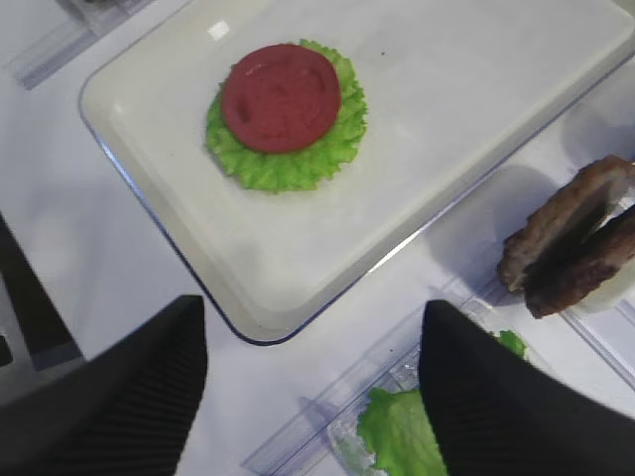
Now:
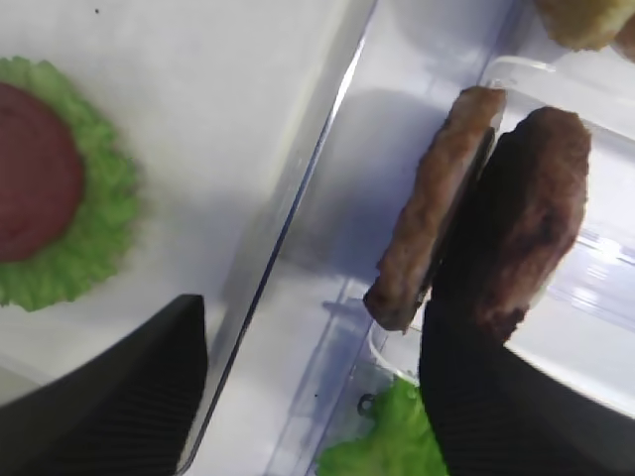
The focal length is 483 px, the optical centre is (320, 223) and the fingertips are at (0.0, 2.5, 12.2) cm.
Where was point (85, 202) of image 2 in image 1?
[322, 142]
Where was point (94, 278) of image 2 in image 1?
[300, 187]
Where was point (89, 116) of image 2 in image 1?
[356, 96]
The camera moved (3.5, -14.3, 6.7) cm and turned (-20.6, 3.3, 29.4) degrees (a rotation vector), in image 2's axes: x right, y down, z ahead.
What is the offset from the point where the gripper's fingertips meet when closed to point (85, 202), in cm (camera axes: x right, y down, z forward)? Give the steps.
In image 1: (322, 142)
Lens distortion: small
With the camera's turn undone = (322, 142) rotated by (20.6, -3.3, -29.4) degrees = (200, -30)
Shift in y = -30 - 202 = -232 px
Pixels from centre = -30 - 223 = -253 px
Depth = (focal length * move down - pixels from centre * move ahead) / shift = (483 * (-14.3) - (-253) * 6.7) / (-232) = (-6906.9 - (-1695.1)) / (-232) = -5211.8 / (-232) = 22.5 cm
Right of the camera ≈ -10.8 cm
Down from the camera ≈ -0.9 cm
From the fingertips = (right, down, depth) - fingertips = (-10.8, -0.9, 22.5) - (0.0, 2.5, 12.2) = (-10.8, -3.4, 10.3) cm
Between the fingers? no
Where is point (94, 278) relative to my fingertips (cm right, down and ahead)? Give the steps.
In image 1: (300, 187)
Lens distortion: small
With the camera's turn undone = (300, 187) rotated by (20.6, -3.3, -29.4) degrees = (206, 31)
Shift in y = 31 - 278 = -247 px
Pixels from centre = 31 - 223 = -192 px
Depth = (focal length * move down - pixels from centre * move ahead) / shift = (483 * (-14.3) - (-192) * 6.7) / (-247) = (-6906.9 - (-1286.4)) / (-247) = -5620.5 / (-247) = 22.8 cm
Right of the camera ≈ -10.5 cm
Down from the camera ≈ 2.6 cm
From the fingertips = (right, down, depth) - fingertips = (-10.5, 2.6, 22.8) - (0.0, 2.5, 12.2) = (-10.5, 0.1, 10.6) cm
Between the fingers? no
